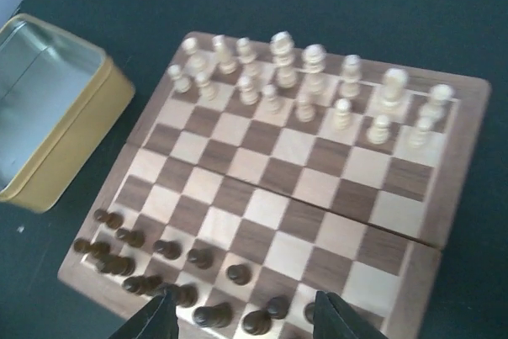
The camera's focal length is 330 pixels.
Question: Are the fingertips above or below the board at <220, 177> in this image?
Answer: below

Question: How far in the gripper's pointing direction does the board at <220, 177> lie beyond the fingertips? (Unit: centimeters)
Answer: 19.6 cm

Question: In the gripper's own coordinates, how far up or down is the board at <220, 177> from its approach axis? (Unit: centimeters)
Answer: 3.9 cm down

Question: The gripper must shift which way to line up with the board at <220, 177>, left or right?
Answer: left

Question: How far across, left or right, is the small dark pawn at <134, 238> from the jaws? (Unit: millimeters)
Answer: 91 mm left

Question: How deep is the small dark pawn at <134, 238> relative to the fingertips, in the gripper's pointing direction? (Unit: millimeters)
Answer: 162 mm

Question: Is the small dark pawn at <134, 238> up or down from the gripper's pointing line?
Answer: down

